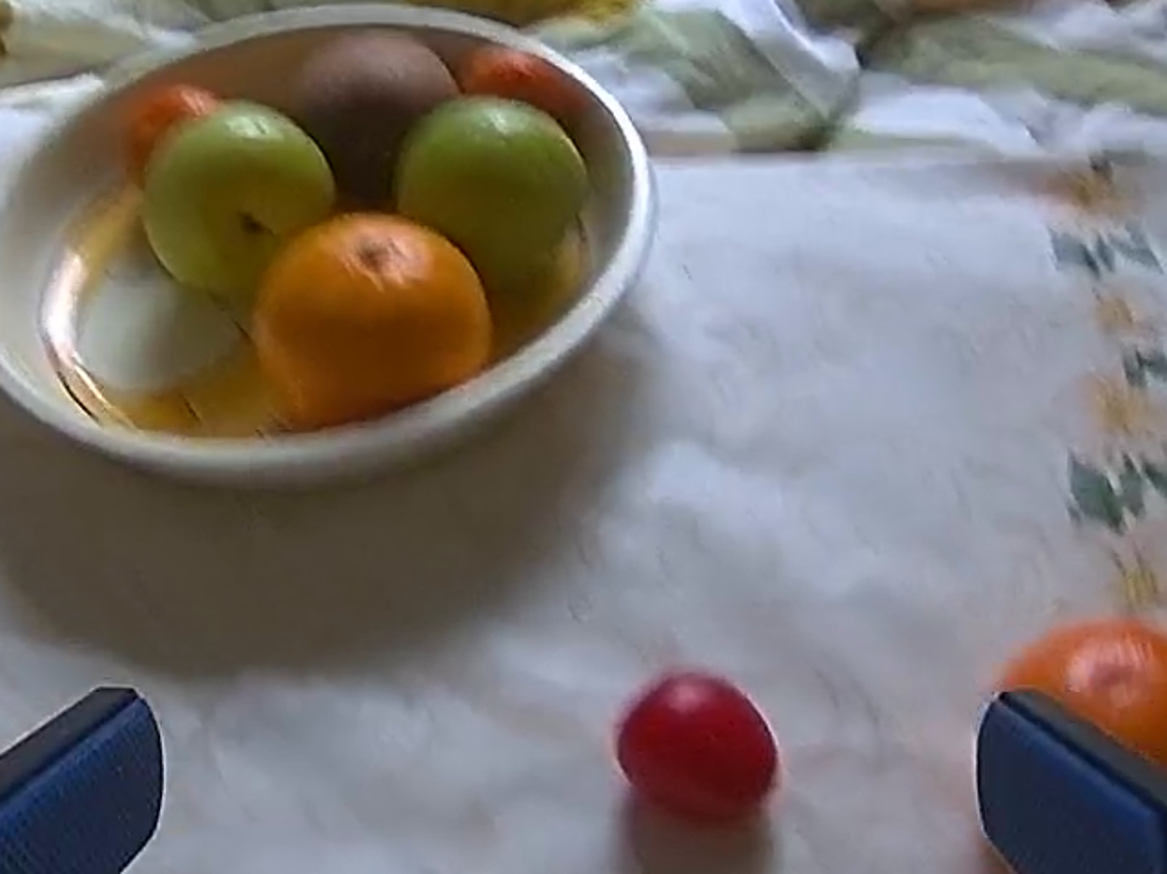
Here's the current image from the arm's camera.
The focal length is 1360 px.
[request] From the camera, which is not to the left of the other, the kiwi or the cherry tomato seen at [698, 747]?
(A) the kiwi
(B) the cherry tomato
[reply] B
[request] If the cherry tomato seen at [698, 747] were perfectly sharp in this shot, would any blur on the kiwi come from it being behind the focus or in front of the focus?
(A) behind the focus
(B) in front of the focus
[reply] A
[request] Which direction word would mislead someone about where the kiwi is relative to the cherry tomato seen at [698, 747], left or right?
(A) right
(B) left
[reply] A
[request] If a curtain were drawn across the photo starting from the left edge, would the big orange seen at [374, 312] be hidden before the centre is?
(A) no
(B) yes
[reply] B
